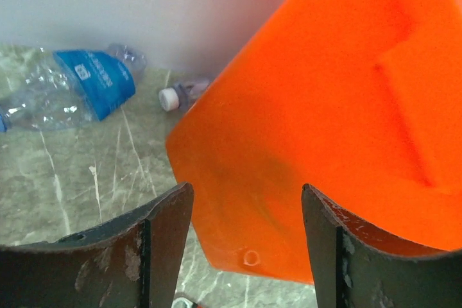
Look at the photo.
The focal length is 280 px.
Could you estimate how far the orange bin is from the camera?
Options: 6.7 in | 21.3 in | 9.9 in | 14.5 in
6.7 in
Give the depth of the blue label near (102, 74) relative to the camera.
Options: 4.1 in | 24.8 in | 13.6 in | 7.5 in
13.6 in
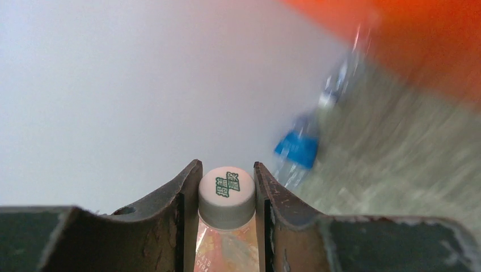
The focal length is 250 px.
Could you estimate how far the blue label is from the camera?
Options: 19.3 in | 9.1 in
19.3 in
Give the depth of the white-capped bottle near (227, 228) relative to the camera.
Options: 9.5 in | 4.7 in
4.7 in
